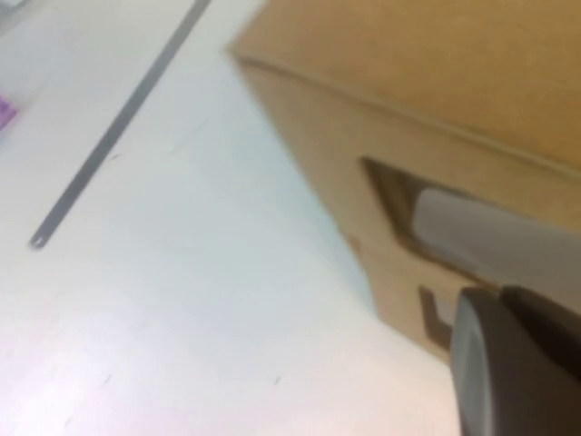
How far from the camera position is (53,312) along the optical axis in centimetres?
59.5

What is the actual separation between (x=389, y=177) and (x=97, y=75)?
0.70 m

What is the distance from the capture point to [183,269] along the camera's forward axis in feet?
1.84

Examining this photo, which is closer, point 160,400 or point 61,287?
point 160,400

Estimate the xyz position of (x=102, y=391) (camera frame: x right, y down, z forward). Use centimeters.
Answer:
(-16.9, 15.2, 51.9)

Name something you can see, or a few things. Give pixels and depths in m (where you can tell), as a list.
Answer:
- box [436,82]
- thin metal strip [119,127]: 0.728 m

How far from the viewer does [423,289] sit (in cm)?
34.0

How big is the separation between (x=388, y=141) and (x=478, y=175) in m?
0.03

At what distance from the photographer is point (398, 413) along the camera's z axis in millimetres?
413

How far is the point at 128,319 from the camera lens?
1.810 ft

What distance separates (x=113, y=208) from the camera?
25.46 inches

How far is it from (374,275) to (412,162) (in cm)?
18.9

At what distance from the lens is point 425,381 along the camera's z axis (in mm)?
417

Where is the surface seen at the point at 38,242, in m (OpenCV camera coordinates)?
(-0.293, 0.015, 0.664)

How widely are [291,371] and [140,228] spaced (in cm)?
25.7

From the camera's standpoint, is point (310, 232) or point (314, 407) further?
point (310, 232)

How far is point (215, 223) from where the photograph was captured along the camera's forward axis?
576 mm
